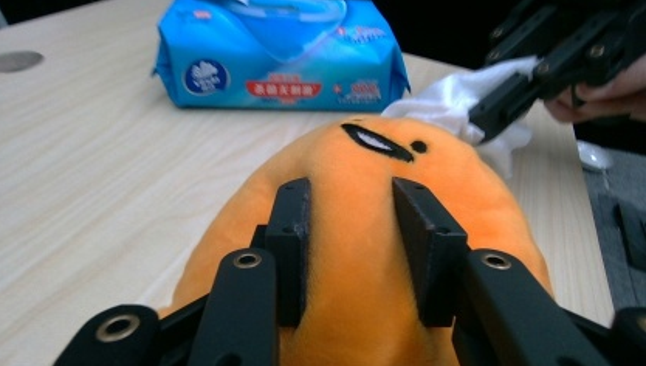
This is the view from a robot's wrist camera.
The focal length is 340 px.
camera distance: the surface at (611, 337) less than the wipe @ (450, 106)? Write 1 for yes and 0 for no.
1
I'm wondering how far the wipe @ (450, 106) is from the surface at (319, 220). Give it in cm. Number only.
12.2
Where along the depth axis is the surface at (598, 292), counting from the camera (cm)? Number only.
19.2
